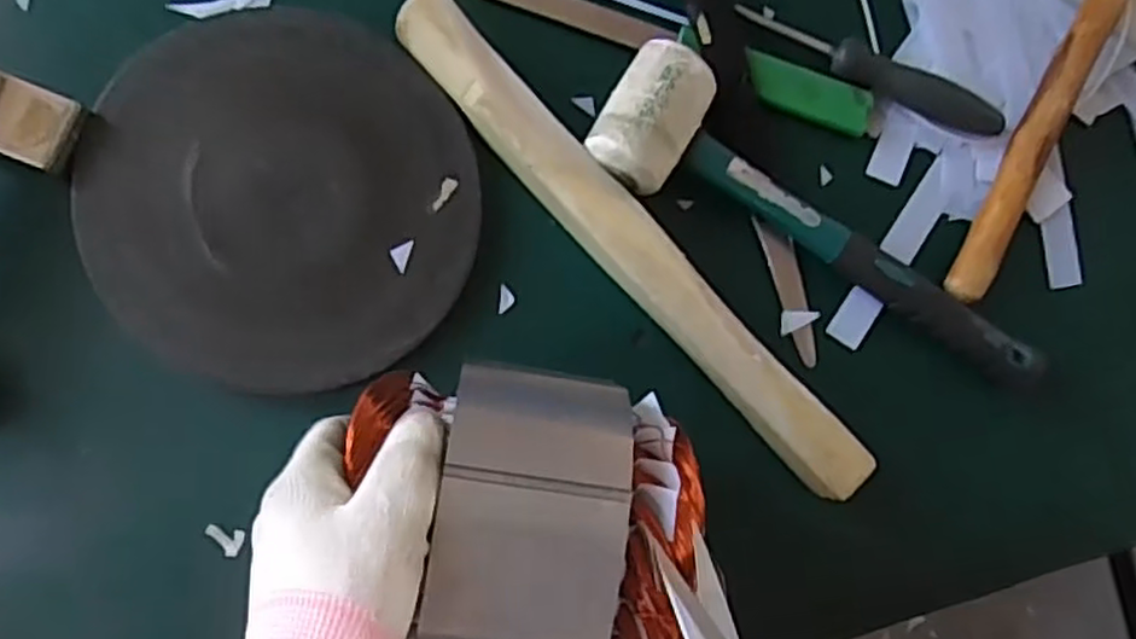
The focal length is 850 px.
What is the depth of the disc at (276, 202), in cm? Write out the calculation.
Opposite edges: (70, 200), (482, 200)
Actual size ≈ 21.1 cm
Size in pixels = 482 − 70 = 412 px
Distance = focal length × actual size / size in pixels = 850 × 21.1 / 412 = 43.5 cm
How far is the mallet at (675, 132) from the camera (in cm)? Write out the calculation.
Opposite edges: (643, 47), (1027, 384)
Actual size ≈ 27.3 cm
Size in pixels = √((1027 − 643)² + (384 − 47)²) = 511 px
Distance = focal length × actual size / size in pixels = 850 × 27.3 / 511 = 45.4 cm
